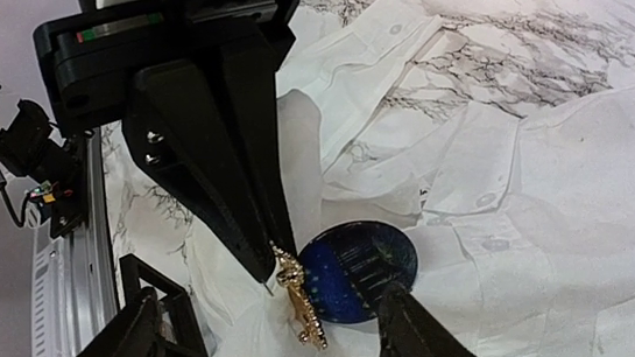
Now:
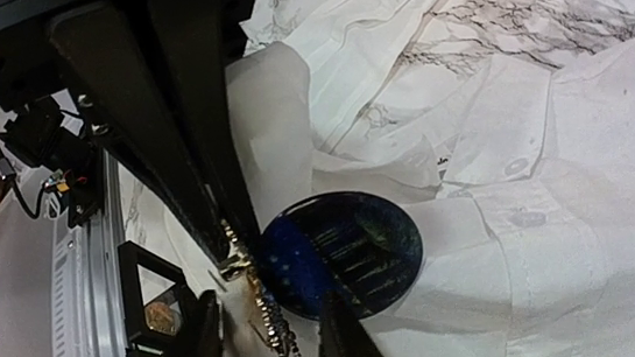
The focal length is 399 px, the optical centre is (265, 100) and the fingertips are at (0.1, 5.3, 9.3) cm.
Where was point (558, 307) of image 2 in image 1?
[518, 314]
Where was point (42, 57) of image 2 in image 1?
[120, 98]
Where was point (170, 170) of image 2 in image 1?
[235, 202]
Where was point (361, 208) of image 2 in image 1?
[376, 233]
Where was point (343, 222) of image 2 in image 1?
[362, 243]
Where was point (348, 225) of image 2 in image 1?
[366, 246]
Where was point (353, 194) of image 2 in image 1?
[372, 222]
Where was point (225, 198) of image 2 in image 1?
[274, 224]
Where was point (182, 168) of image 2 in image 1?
[244, 200]
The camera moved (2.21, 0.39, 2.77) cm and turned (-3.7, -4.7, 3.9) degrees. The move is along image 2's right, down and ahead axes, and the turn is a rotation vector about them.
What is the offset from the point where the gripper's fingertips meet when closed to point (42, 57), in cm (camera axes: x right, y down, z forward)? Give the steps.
In image 1: (120, 98)
Lens distortion: too large to triangulate
Depth ≈ 10.0 cm
Right of the camera ≈ -6.3 cm
Down from the camera ≈ -1.2 cm
Offset = (right, down, depth) − fingertips = (-6.3, -1.2, 10.0) − (0.1, 5.3, 9.3) = (-6.4, -6.5, 0.7) cm
Would closing now pinch that exact spot? no
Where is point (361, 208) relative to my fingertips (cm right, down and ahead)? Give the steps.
In image 1: (376, 233)
Lens distortion: too large to triangulate
Depth ≈ 9.2 cm
Right of the camera = (x − centre x) × depth ÷ focal length = (361 − 265) × 9.2 ÷ 399 = 2.2 cm
Down from the camera = (y − centre y) × depth ÷ focal length = (208 − 100) × 9.2 ÷ 399 = 2.5 cm
Offset = (right, down, depth) − fingertips = (2.2, 2.5, 9.2) − (0.1, 5.3, 9.3) = (2.1, -2.8, -0.1) cm
Would closing now pinch that exact spot? no
